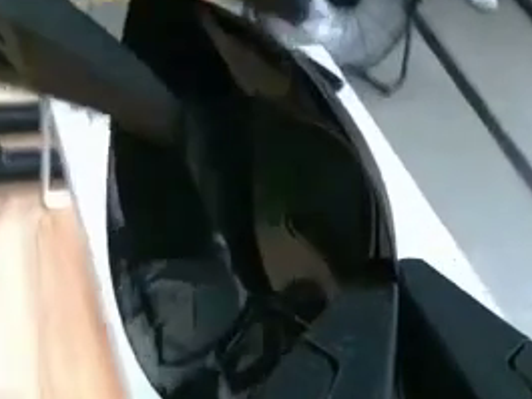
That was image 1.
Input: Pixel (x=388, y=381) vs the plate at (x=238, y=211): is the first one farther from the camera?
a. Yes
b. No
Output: b.
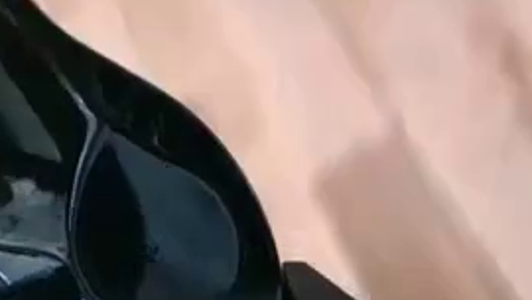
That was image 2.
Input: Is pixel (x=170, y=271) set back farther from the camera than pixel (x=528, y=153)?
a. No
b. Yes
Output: a.
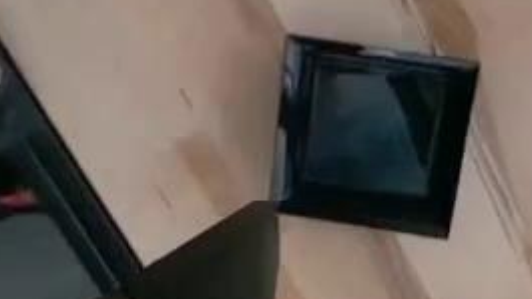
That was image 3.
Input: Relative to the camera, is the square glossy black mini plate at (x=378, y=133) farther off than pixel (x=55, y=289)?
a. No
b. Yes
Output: a.
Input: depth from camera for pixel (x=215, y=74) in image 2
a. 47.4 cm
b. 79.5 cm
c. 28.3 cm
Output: c.
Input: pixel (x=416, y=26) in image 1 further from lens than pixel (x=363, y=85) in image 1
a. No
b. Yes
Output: b.
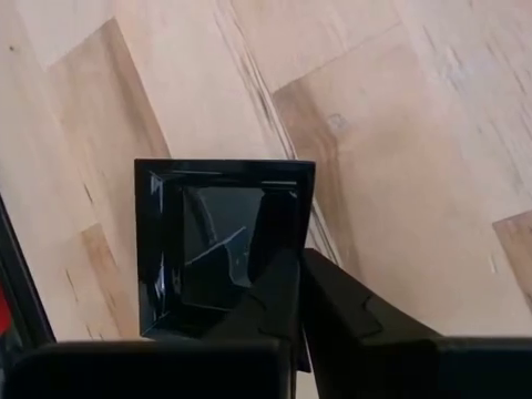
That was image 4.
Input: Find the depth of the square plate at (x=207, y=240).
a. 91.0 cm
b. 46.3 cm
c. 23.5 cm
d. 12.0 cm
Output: d.
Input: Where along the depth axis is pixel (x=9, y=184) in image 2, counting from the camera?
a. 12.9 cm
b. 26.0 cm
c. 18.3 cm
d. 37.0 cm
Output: a.
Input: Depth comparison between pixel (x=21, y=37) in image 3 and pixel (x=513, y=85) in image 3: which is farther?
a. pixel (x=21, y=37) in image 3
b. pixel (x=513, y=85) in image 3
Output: a.
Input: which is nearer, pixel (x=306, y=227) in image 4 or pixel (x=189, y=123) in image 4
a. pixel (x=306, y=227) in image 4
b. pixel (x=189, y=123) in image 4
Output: a.
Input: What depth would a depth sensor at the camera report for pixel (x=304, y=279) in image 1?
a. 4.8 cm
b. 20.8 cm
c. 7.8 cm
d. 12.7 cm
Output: d.
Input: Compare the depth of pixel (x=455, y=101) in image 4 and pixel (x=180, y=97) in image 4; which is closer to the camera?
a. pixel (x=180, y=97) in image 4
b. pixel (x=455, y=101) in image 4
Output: b.
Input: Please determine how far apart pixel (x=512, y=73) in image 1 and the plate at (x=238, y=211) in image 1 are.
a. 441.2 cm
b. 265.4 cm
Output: b.
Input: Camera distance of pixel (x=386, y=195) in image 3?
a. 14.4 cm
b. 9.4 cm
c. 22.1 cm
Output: c.
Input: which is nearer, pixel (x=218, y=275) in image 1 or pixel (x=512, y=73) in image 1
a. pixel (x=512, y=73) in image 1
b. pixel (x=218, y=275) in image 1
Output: b.
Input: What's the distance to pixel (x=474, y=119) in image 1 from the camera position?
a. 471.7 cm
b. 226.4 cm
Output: b.
